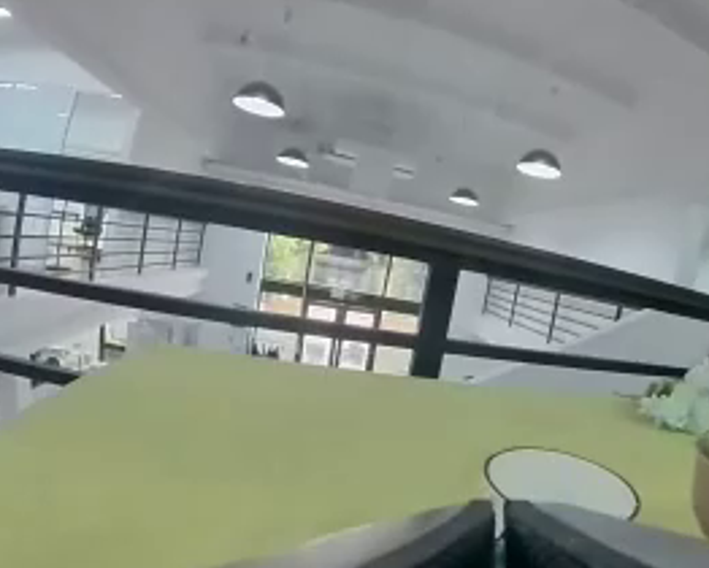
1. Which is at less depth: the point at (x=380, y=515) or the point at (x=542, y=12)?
the point at (x=380, y=515)
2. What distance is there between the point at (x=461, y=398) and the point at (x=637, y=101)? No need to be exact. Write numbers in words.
five hundred three centimetres
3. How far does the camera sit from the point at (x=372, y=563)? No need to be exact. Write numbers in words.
seven centimetres
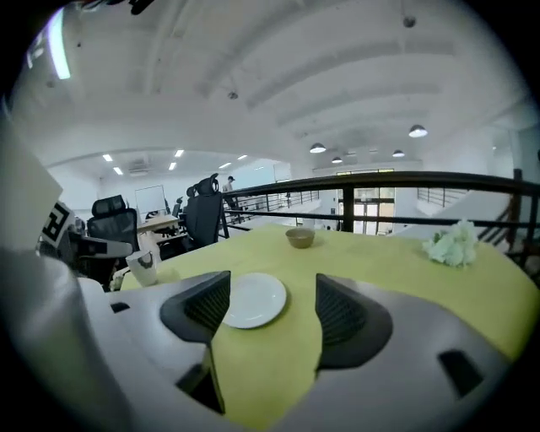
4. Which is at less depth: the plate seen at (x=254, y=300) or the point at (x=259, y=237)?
the plate seen at (x=254, y=300)
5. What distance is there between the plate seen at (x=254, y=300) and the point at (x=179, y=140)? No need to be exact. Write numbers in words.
three hundred twenty-two centimetres
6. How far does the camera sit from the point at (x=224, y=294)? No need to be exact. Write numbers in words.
eight centimetres
